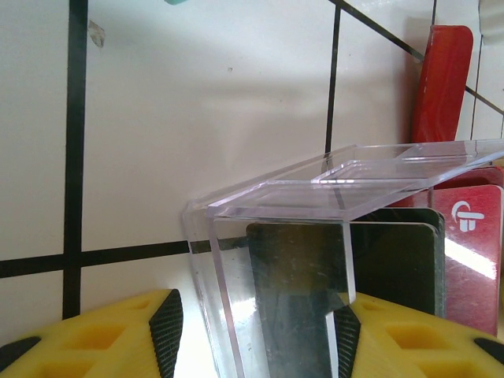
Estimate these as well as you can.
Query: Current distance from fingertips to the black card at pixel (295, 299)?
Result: Something like 0.013m.
